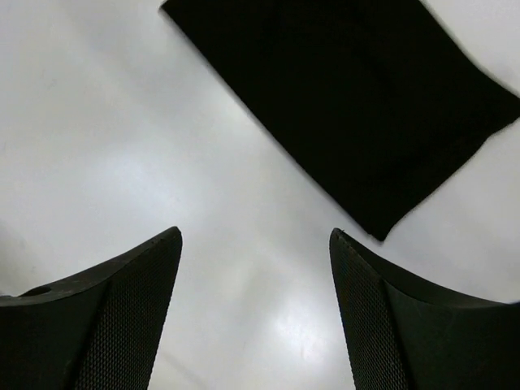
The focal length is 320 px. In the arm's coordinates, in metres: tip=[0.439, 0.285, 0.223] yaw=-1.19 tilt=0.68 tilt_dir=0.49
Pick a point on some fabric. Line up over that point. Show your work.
Fabric: pixel (349, 106)
Spot straight below the gripper: (279, 174)
Offset right in the image ≈ 0.071 m
Offset up in the image ≈ 0.072 m
Image right, in the arm's axes = (cos(yaw), sin(yaw)) = (cos(-1.19), sin(-1.19)) = (0.372, -0.928)
Image up, in the arm's axes = (-sin(yaw), cos(yaw)) = (0.928, 0.372)
Move = offset right × image right + offset up × image up = 0.071 × (0.372, -0.928) + 0.072 × (0.928, 0.372) = (0.093, -0.039) m
Goal = tip + move = (0.439, 0.285) + (0.093, -0.039) = (0.532, 0.246) m
Distance to move = √(0.093² + (-0.039)²) = 0.101 m
Already lined up (within 0.02 m)? 0.101 ≥ 0.02, so no
